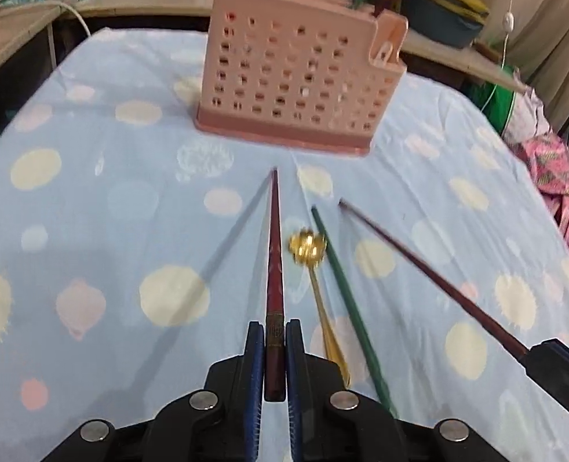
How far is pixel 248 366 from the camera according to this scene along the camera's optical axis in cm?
9.2

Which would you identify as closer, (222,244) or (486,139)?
(222,244)

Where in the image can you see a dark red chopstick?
[274, 257]

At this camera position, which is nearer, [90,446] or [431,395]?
[90,446]

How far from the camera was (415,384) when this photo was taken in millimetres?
218

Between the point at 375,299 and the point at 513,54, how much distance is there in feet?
4.601

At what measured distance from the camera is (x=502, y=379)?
0.232 m

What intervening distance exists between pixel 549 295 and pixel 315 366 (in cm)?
35.0

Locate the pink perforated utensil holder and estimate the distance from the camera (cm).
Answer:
(299, 80), 29.7 cm

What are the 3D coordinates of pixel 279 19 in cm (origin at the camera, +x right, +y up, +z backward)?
(-0.3, 17.1, -25.2)

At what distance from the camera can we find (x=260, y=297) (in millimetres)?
237

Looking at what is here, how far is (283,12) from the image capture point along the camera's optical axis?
0.247 meters

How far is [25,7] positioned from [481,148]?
807 millimetres

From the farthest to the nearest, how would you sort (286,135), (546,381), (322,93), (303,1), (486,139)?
(486,139) → (286,135) → (322,93) → (303,1) → (546,381)

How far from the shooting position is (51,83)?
342 millimetres

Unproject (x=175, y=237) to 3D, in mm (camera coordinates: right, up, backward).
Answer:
(-78, -4, -250)

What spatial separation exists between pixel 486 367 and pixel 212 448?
0.839 ft

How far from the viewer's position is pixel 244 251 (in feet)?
0.842

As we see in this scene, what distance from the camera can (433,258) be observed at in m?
0.294
